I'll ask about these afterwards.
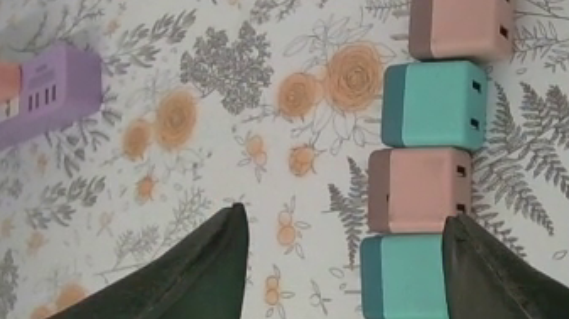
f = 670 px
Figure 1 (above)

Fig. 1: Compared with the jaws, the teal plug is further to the right in the image.
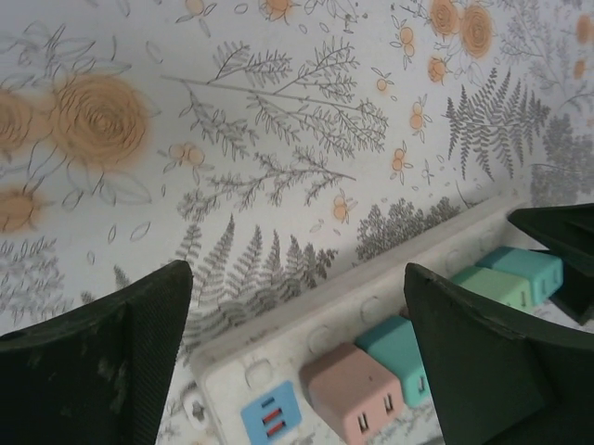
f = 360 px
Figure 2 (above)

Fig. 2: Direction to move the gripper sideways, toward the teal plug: right.
